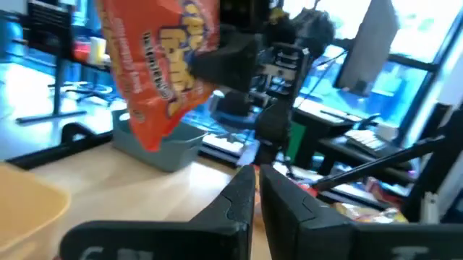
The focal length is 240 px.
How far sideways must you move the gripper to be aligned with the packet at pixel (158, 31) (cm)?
left by 6.4
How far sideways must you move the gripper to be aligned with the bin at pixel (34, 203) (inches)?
left by 9.2
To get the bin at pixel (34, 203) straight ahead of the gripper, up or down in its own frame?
down
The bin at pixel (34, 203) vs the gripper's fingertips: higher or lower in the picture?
lower
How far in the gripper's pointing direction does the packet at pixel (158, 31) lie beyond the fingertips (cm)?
8.5
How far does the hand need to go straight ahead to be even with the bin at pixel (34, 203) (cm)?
11.9
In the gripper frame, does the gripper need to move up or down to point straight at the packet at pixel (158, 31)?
up
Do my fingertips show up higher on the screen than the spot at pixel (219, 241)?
yes
